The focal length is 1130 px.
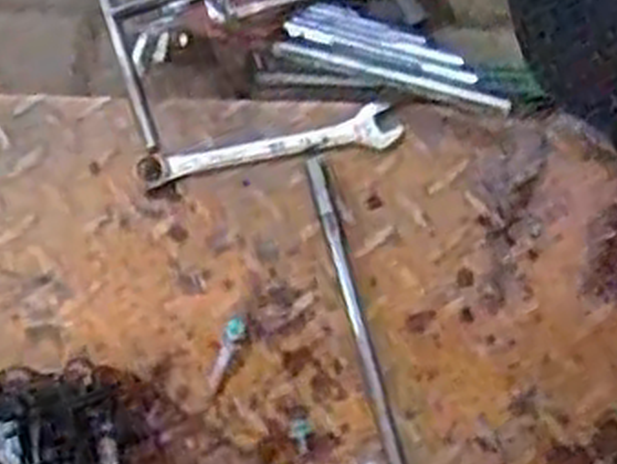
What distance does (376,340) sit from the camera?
66.5 centimetres

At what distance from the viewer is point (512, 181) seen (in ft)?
2.19

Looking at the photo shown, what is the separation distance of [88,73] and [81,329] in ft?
0.54

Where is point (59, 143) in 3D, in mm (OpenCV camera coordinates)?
(-155, -56, 717)

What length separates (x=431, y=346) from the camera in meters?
0.66

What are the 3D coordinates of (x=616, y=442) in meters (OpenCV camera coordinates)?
(0.175, 0.120, 0.636)

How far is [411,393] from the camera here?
656 millimetres

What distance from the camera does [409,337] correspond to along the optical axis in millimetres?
663

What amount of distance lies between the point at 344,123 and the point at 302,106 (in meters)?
0.03

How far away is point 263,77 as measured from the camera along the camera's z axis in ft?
2.26

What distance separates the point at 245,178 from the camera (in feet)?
2.28

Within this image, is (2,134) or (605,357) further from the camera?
(2,134)

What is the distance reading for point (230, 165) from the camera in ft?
2.29

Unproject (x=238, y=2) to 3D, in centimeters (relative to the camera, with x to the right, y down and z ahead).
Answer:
(-4.2, -13.9, 68.3)

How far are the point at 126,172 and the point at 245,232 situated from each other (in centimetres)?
8.3

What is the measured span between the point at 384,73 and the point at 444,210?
9.1 centimetres

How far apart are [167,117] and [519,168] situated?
21.6cm

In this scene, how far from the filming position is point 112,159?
702 mm

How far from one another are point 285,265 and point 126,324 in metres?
0.10
